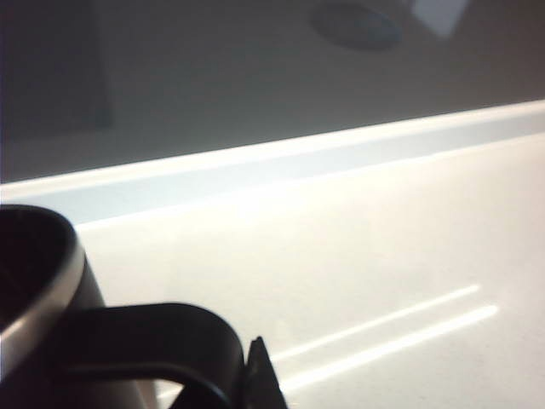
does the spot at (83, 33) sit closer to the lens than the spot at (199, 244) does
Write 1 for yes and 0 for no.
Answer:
1
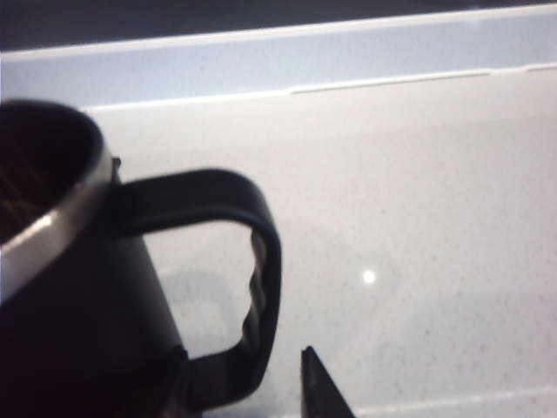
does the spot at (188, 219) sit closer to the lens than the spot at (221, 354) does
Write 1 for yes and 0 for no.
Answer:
1
